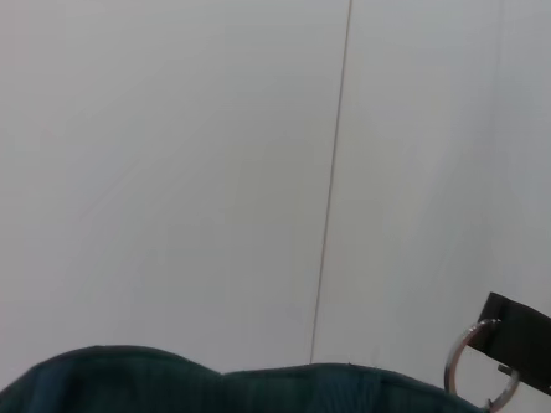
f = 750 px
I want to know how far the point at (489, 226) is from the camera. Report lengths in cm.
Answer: 98.3 cm.
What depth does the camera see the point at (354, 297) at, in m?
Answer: 0.740 m.
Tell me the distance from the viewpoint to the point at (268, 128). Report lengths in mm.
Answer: 650 mm.
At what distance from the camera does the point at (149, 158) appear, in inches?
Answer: 21.6 in.
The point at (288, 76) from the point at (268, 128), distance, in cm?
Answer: 5.7 cm.
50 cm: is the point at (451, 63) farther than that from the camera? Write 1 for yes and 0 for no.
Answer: 1
